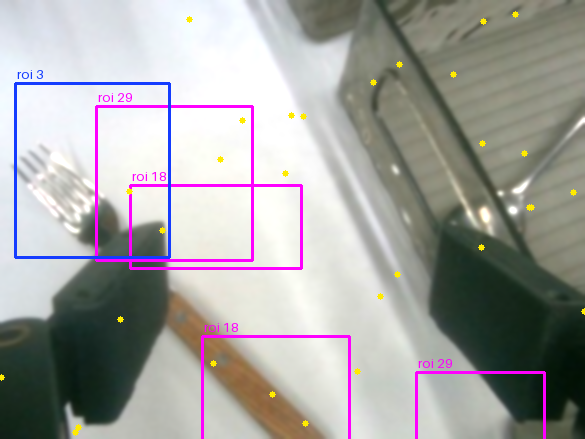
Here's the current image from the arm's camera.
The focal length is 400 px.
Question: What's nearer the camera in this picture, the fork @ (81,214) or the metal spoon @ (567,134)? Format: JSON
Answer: {"value": "fork"}

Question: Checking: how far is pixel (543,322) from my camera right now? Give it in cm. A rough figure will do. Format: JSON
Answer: {"value_cm": 7}

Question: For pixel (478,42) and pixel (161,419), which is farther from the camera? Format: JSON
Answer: {"value": "pixel (478,42)"}

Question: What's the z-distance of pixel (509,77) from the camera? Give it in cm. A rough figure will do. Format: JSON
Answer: {"value_cm": 24}

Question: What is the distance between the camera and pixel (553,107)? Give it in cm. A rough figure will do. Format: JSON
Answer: {"value_cm": 24}

